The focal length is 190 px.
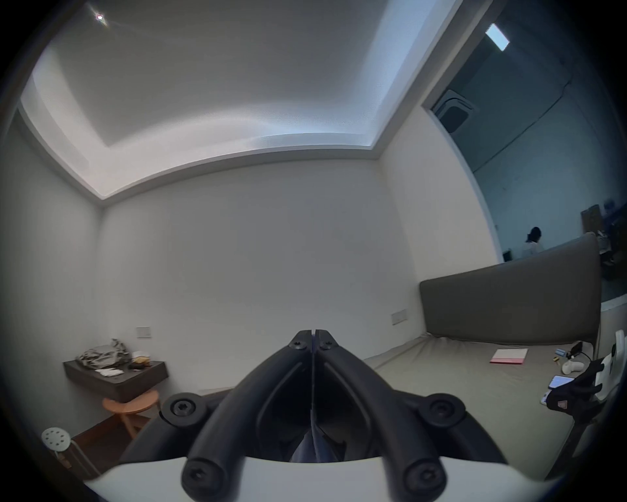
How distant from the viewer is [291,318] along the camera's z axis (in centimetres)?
129.2

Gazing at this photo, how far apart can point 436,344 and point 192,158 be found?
264.8cm

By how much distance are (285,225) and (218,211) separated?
1.910 feet

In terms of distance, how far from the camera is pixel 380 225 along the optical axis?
161.8 centimetres

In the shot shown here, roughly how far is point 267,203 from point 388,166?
1.267 m

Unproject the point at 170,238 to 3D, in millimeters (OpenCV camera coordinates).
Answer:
(-1211, -110, 1272)

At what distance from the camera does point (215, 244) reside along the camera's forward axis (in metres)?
1.333

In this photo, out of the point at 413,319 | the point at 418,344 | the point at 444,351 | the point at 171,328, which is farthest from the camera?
the point at 413,319

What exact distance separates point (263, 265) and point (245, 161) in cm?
96.4

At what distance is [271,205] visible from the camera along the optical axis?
4.899ft

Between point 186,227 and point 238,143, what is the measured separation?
90.6cm

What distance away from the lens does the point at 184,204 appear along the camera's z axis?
1.365 meters

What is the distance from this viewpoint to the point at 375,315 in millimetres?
1396

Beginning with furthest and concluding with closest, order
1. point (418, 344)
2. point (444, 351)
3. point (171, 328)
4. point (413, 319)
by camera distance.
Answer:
point (413, 319)
point (418, 344)
point (171, 328)
point (444, 351)

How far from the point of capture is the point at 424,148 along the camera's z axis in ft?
3.894

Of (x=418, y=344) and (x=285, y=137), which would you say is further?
(x=285, y=137)

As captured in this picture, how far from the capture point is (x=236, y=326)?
3.973ft

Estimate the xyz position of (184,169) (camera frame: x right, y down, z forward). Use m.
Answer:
(-1.171, -0.743, 1.303)

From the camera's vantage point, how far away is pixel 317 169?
65.50 inches

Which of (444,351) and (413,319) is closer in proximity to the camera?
(444,351)

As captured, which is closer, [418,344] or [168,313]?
[168,313]

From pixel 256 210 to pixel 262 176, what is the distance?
0.360 metres

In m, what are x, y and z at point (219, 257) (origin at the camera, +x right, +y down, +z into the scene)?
(-0.729, 0.044, 1.315)
